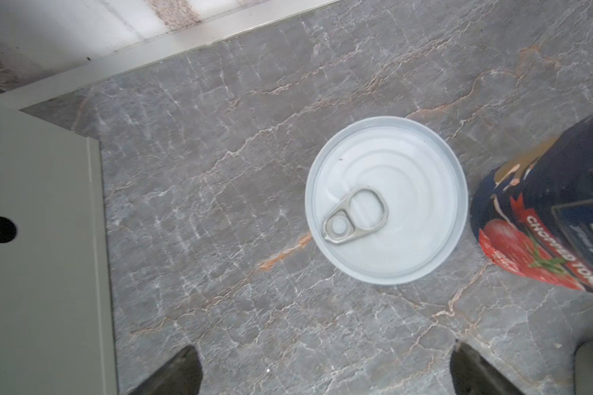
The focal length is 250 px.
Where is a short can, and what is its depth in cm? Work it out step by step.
Position in the image: (386, 201)
Edge pixels: (386, 116), (386, 284)
Apparent span = 284 − 116 = 168 px
Physical span ≈ 8.1 cm
Depth = focal length × physical span ÷ apparent span = 250 × 8.1 ÷ 168 = 12.1 cm
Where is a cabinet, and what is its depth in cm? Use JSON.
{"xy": [26, 253], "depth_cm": 15.4}
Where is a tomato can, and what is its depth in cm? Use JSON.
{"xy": [564, 218], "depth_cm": 9.6}
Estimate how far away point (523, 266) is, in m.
0.142
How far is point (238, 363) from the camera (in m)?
0.183
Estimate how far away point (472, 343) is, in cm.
16.6
